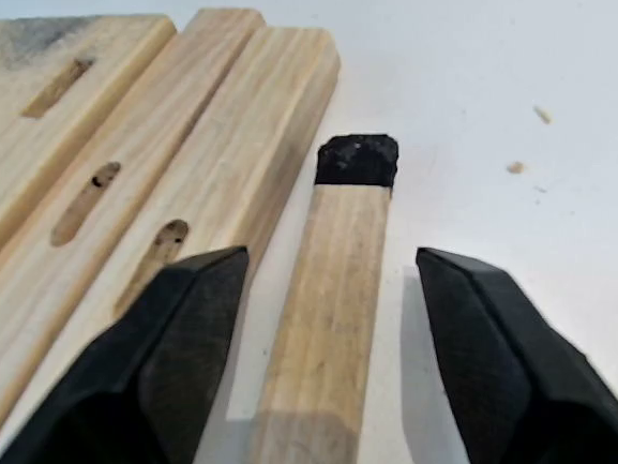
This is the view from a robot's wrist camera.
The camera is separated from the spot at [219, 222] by 10 cm.
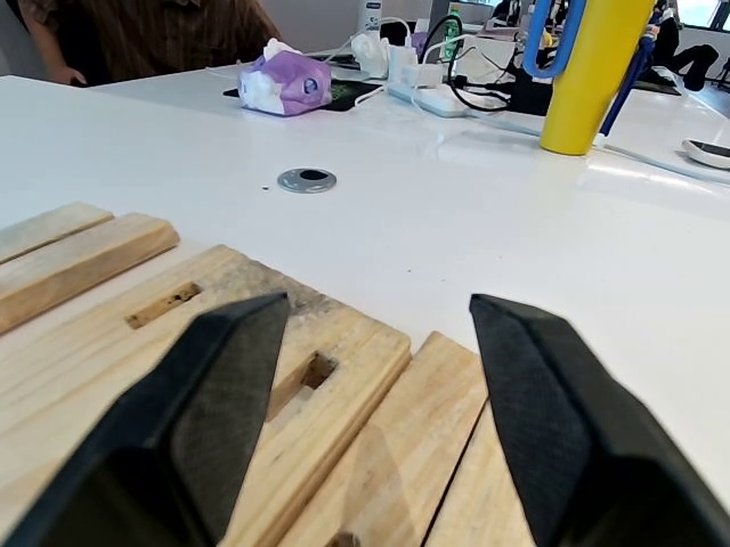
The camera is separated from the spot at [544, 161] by 45 cm.
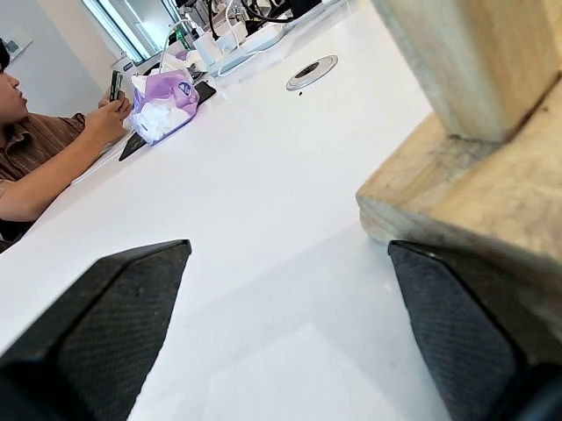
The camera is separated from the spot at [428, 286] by 7 cm.
